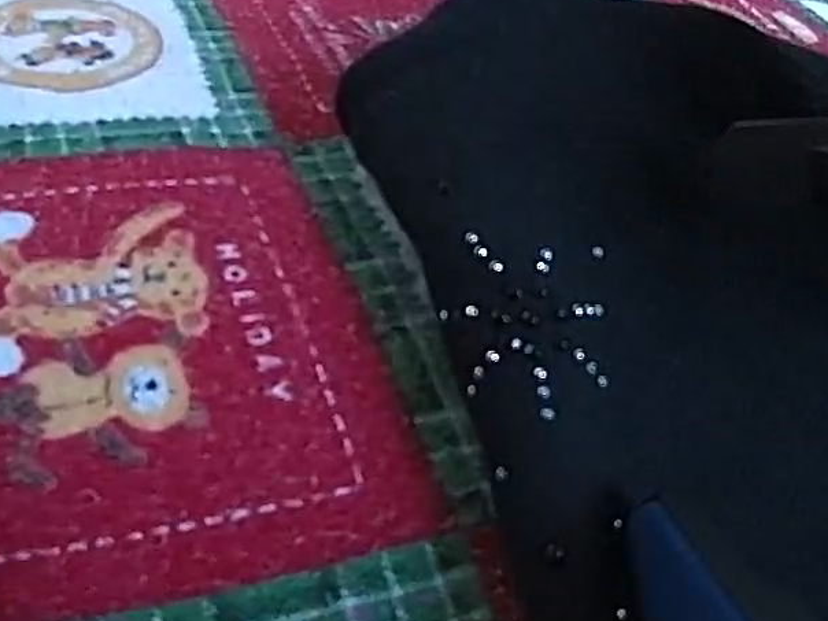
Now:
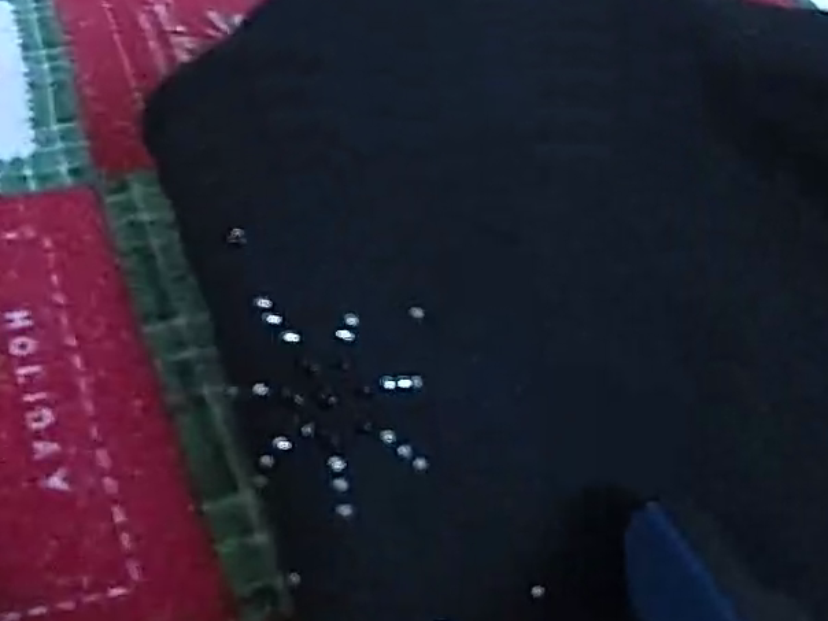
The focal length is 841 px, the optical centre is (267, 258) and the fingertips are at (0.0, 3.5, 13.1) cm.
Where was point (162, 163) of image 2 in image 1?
[354, 129]
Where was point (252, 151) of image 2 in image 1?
[449, 119]
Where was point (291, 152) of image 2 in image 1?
[483, 121]
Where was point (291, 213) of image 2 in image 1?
[488, 170]
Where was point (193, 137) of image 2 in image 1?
[391, 106]
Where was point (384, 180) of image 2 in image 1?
[562, 150]
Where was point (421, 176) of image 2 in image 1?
[592, 150]
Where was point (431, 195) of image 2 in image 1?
[601, 166]
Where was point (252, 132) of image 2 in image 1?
[448, 104]
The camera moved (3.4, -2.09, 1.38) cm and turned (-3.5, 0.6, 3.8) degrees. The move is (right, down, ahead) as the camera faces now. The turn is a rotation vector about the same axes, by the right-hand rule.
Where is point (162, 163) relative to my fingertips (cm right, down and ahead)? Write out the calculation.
In image 1: (354, 129)
Lens distortion: small
With the camera's turn undone = (354, 129) rotated by (3.5, -0.6, -3.8) degrees = (336, 71)
Parallax in x = 336 - 162 = 174 px
Pixels from centre = 336 - 267 = 69 px
Depth = (focal length * move right - pixels from centre * move ahead) / parallax = (841 * 3.4 - 69 * 1.38) / 174 = (2859.4 - 95.22) / 174 = 2764.18 / 174 = 15.9 cm
Right of the camera = (x - centre x) * depth / focal length = (162 - 267) * 15.9 / 841 = -2.0 cm
Down from the camera = (y - centre y) * depth / focal length = (163 - 258) * 15.9 / 841 = -1.8 cm
Offset = (right, down, depth) - fingertips = (-2.0, -1.8, 15.9) - (0.0, 3.5, 13.1) = (-2.0, -5.3, 2.8) cm
If I closed now, would that point be between the fingertips? no
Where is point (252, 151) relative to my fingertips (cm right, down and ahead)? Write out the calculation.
In image 1: (449, 119)
Lens distortion: small
With the camera's turn undone = (449, 119) rotated by (3.5, -0.6, -3.8) degrees = (431, 54)
Parallax in x = 431 - 252 = 179 px
Pixels from centre = 431 - 267 = 164 px
Depth = (focal length * move right - pixels from centre * move ahead) / parallax = (841 * 3.4 - 164 * 1.38) / 179 = (2859.4 - 226.32) / 179 = 2633.08 / 179 = 14.7 cm
Right of the camera = (x - centre x) * depth / focal length = (252 - 267) * 14.7 / 841 = -0.3 cm
Down from the camera = (y - centre y) * depth / focal length = (151 - 258) * 14.7 / 841 = -1.9 cm
Offset = (right, down, depth) - fingertips = (-0.3, -1.9, 14.7) - (0.0, 3.5, 13.1) = (-0.3, -5.4, 1.6) cm
If I closed now, would that point be between the fingertips? no
